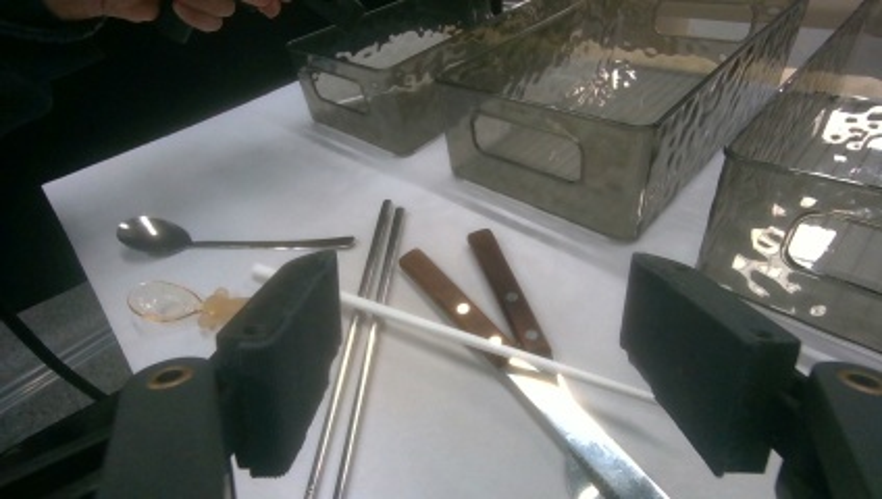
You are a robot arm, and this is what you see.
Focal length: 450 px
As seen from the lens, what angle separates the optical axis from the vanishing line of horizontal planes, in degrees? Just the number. 41
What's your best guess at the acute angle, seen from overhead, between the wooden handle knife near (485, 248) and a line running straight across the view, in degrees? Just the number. 77
